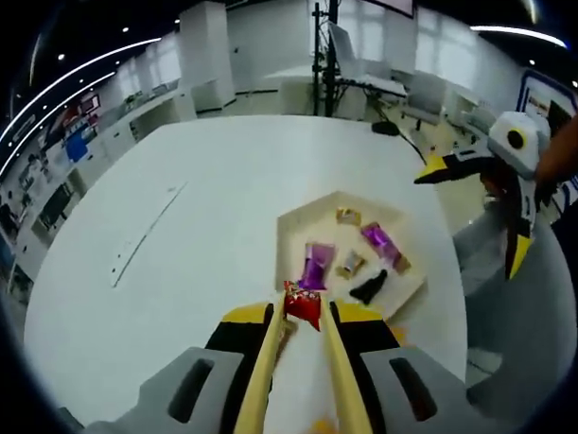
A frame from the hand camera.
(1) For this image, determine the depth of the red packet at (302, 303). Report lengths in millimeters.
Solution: 126 millimeters from the camera.
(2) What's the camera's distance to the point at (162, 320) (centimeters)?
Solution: Looks like 21.6 centimeters.
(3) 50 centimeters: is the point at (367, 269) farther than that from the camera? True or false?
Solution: False.
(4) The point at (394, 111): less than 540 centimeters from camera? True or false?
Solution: True.
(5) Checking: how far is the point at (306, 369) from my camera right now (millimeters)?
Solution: Roughly 175 millimeters from the viewpoint.
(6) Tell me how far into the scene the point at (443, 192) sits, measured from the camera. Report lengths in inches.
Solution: About 56.2 inches from the camera.
